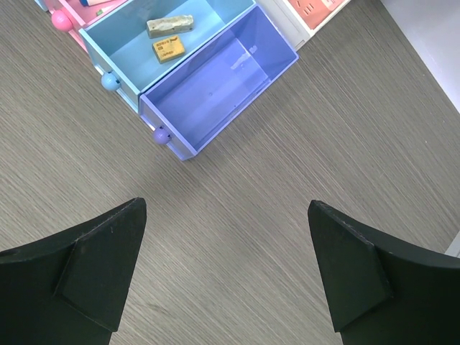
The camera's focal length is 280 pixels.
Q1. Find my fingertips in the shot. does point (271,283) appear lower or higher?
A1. Lower

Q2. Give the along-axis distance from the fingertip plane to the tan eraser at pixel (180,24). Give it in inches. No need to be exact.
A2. 10 in

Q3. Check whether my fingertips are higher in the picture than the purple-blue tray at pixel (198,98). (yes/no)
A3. No

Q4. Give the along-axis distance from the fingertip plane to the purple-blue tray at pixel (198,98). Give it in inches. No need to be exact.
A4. 8 in

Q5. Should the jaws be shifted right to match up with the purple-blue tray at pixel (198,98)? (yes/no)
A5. No

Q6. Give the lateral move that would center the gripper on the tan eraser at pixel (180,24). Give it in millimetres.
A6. Left: 57 mm

